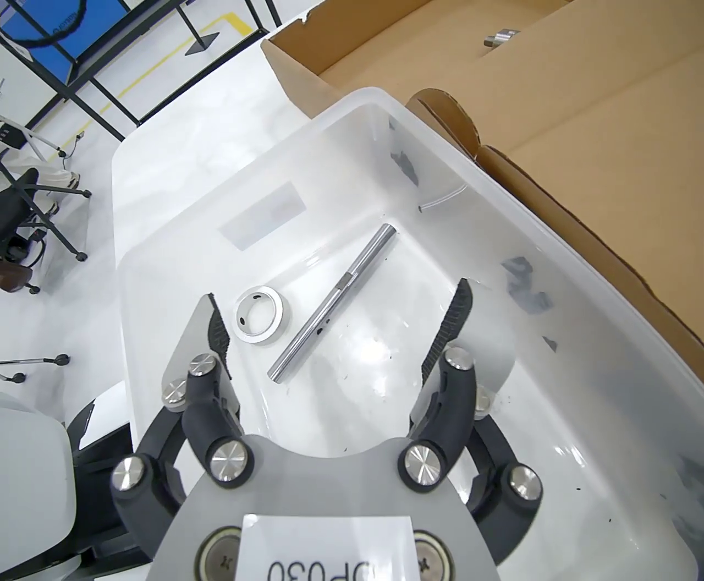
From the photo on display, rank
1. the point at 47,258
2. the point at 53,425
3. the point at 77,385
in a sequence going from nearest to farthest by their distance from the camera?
the point at 53,425, the point at 77,385, the point at 47,258

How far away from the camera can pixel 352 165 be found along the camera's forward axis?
19.3 centimetres

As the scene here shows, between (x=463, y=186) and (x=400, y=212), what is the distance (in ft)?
0.321

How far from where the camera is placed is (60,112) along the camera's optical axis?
2934 mm

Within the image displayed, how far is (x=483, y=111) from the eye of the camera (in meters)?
0.164

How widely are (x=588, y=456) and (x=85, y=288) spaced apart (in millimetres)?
2213

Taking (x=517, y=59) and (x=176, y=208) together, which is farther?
(x=176, y=208)

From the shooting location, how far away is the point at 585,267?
89 millimetres

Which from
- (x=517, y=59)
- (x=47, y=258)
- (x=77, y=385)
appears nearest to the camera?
(x=517, y=59)

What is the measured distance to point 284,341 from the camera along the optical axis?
0.729 ft

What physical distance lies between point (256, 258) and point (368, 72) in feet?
0.864

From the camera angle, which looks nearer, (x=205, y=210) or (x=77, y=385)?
(x=205, y=210)

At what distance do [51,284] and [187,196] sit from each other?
2245 mm

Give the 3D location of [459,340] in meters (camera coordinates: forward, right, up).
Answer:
(0.082, 0.037, -0.015)

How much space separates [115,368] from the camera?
1291 millimetres

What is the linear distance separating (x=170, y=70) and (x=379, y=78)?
9.330ft

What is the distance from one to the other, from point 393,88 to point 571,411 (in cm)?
32.6

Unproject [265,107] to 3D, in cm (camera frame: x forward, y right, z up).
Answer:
(33.6, -9.4, 24.0)

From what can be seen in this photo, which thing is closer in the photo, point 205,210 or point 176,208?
point 205,210

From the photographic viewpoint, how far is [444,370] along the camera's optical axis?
7.6 cm

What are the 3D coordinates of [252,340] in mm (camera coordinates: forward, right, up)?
(221, -71, -40)

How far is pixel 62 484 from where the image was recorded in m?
0.274

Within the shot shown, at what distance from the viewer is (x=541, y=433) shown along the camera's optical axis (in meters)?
0.150
